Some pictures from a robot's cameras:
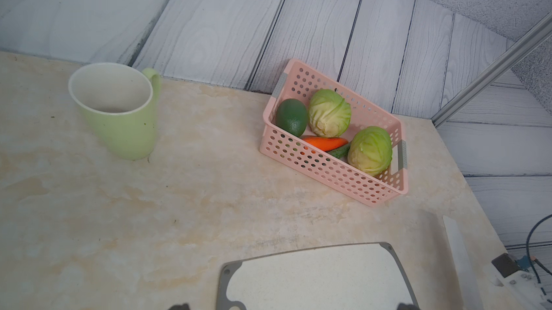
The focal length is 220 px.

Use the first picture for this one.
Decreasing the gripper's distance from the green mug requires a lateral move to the left.
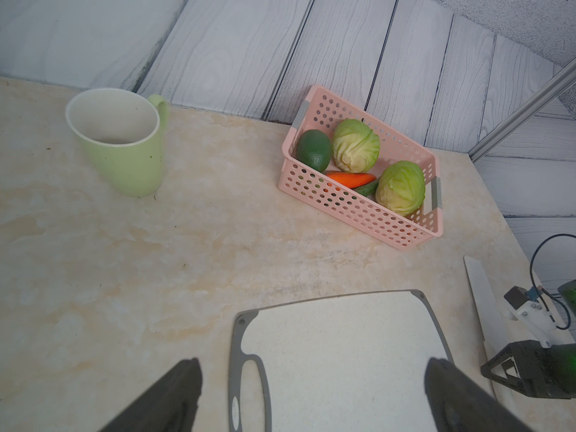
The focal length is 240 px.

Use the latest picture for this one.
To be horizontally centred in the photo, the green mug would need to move right.
